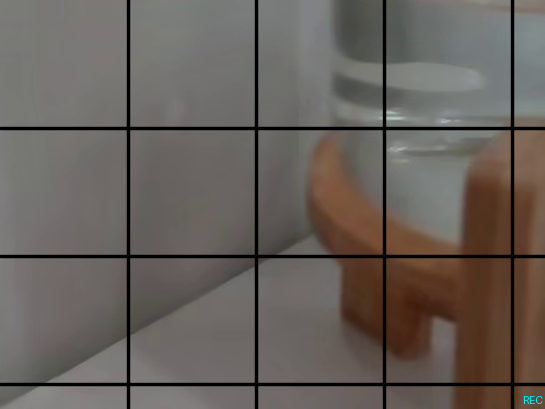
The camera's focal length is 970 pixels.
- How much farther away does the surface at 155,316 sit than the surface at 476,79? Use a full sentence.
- The surface at 155,316 is farther from the camera than the surface at 476,79 by 7.3 in.
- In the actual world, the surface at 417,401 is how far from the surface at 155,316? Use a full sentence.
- The straight-line distance between the surface at 417,401 and the surface at 155,316 is 4.7 in.
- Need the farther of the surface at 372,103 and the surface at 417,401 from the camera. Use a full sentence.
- Seen from the camera, of the surface at 372,103 and the surface at 417,401 the further one is the surface at 417,401.
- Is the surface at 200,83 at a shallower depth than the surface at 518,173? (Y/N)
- N
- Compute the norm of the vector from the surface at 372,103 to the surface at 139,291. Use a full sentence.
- The surface at 139,291 lies at a distance from the surface at 372,103 of about 7.1 in.
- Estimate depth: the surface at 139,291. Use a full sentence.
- The estimated depth of the surface at 139,291 from the camera is 15.7 in.
